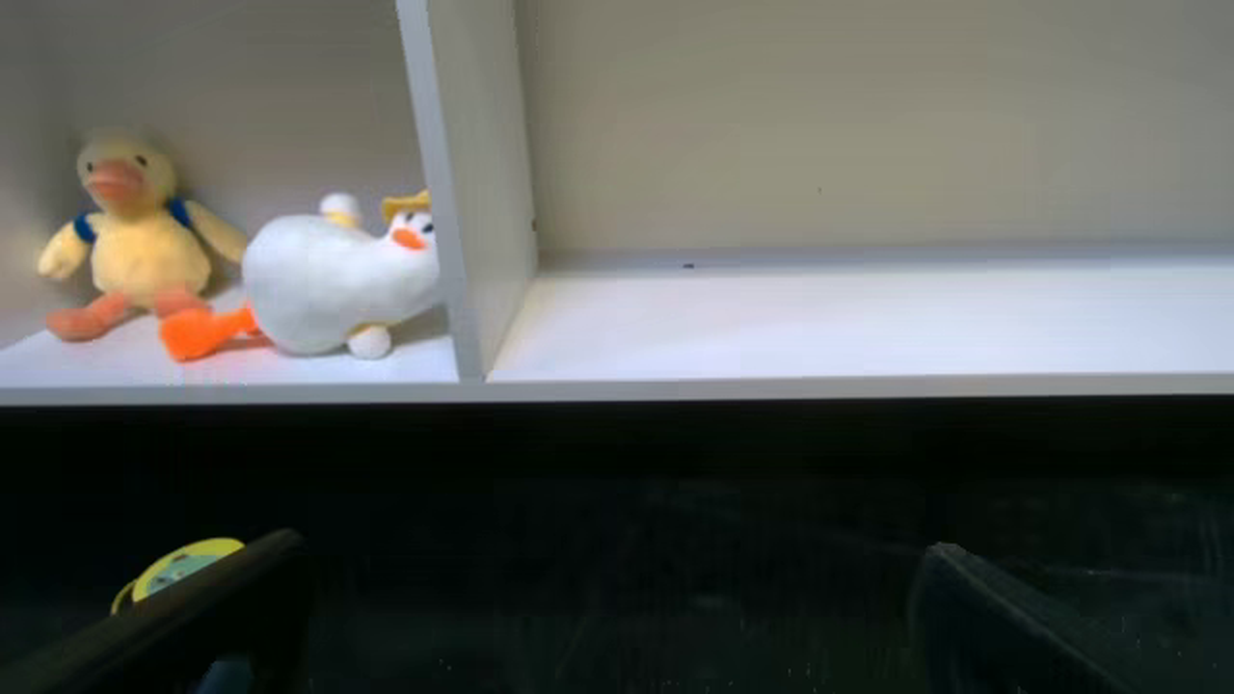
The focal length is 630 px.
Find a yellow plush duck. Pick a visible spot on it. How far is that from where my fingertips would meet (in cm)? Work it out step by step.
Where the fingertips would meet: pixel (615, 547), depth ≈ 9.9 cm
Yellow plush duck: pixel (151, 263), depth ≈ 40.1 cm
Forward = object depth - fingertip depth = 40.1 - 9.9 = 30.2 cm
Right of the fingertips ≈ -29.6 cm
Down from the fingertips ≈ -8.8 cm
Total distance = √(forward² + right² + down²) = √(30.2² + (-29.6)² + (-8.8)²) = 43.2 cm
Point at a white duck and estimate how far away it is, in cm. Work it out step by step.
Location: (340, 282)
Edge pixels: (297, 216), (302, 353)
Size in pixels = √((302 - 297)² + (353 - 216)²) = 137 px
Real size ≈ 7.3 cm
Depth = focal length × real size / size in pixels = 630 × 7.3 / 137 = 33.6 cm
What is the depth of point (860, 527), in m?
0.327
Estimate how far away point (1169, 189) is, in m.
0.444
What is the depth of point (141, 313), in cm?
41.1
